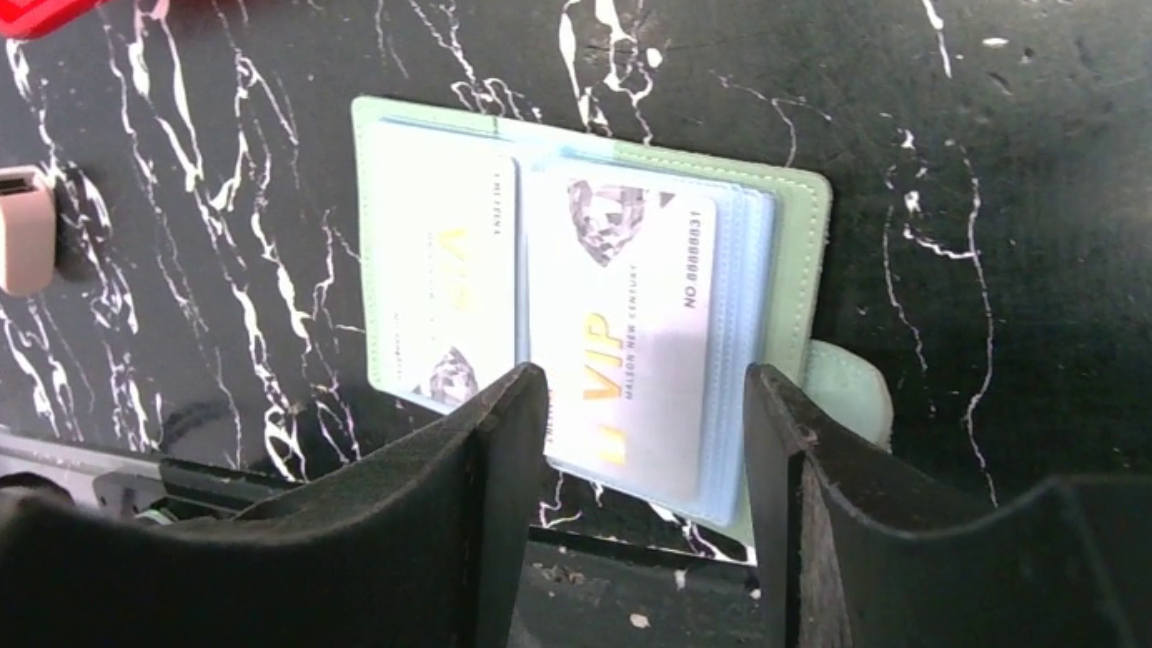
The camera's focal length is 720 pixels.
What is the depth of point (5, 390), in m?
0.474
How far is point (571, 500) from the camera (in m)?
0.241
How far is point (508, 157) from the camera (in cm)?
20.1
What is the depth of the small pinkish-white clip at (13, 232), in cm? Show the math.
Real size ~ 6.5 cm
Edges: (13, 167), (13, 294)
Apparent size = 294 - 167 = 127 px
Distance from the camera = focal length * real size / apparent size = 720 * 6.5 / 127 = 36.9 cm
